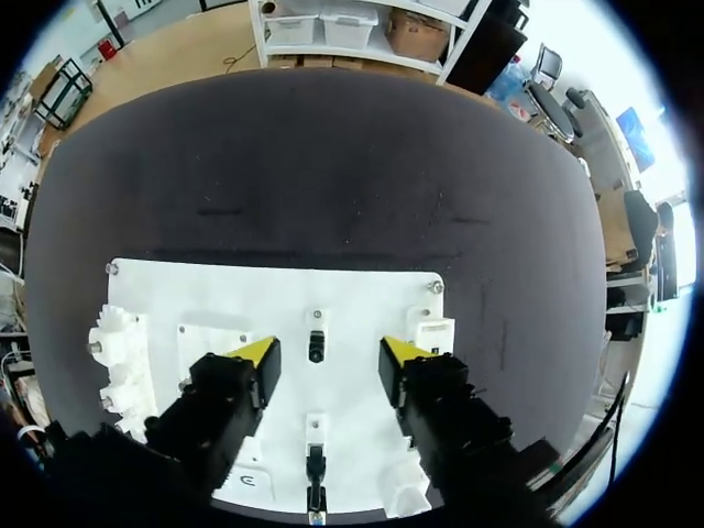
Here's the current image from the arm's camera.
In the comparison between the spot at (498,311) and the spot at (339,380), the closer to the camera is the spot at (339,380).
Out of the spot at (222,348) and the spot at (507,210), the one further from the camera is the spot at (507,210).
Measured in 3D, the distance from the spot at (178,250) to the socket block @ (431,331) is 19.7 cm.
Of the spot at (410,367) and the socket block @ (431,331), the lower depth value goes to the spot at (410,367).
